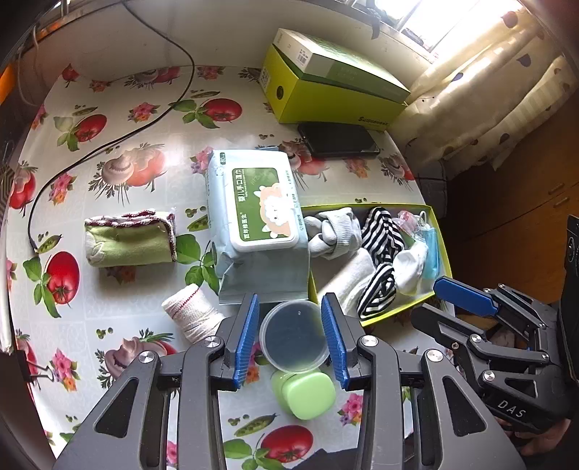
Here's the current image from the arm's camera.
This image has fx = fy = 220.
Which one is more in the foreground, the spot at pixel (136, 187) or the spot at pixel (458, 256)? the spot at pixel (136, 187)
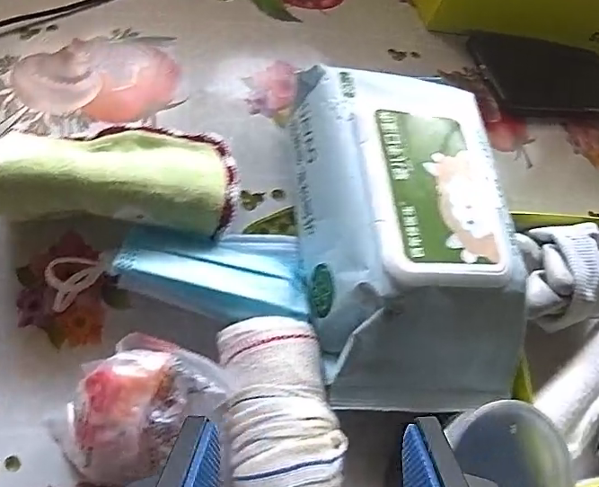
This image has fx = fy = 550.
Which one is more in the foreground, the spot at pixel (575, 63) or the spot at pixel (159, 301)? the spot at pixel (159, 301)
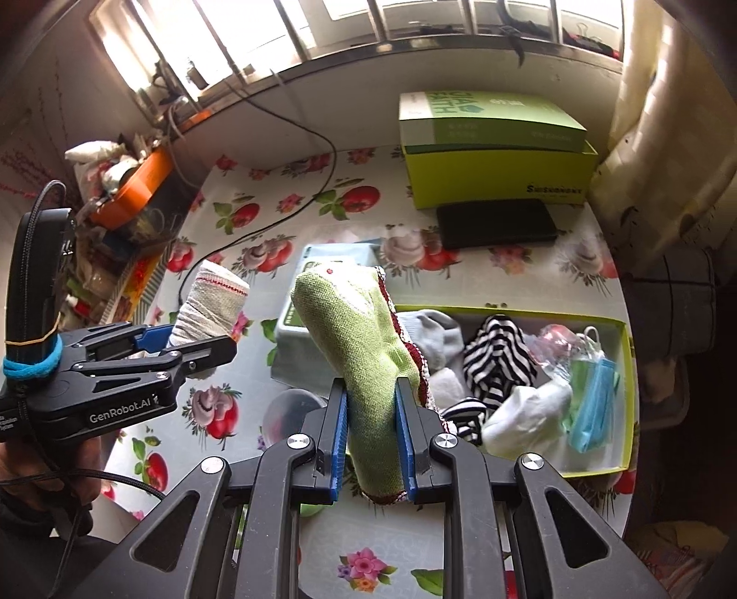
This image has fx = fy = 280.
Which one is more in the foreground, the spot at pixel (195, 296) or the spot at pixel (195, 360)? the spot at pixel (195, 360)
